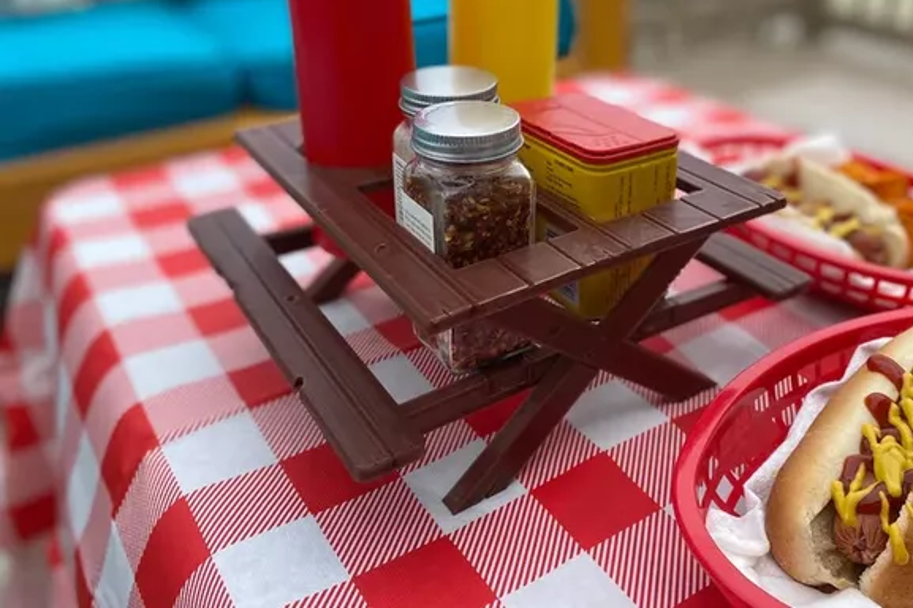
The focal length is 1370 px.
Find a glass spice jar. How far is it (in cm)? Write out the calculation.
Position in the image: (470, 209)
Opposite edges: (464, 102), (473, 368)
Span in pixels = sqrt((473 - 464)**2 + (368 - 102)**2) = 266 px
Physical span ~ 11.0 cm
Depth = focal length * physical span / span in pixels = 1370 * 11.0 / 266 = 56.7 cm
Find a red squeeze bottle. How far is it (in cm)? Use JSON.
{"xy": [347, 15], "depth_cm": 63.0}
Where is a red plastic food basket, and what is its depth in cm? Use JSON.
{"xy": [869, 274], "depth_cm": 68.4}
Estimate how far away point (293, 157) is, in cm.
67.3
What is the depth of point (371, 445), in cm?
55.9
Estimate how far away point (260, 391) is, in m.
0.650
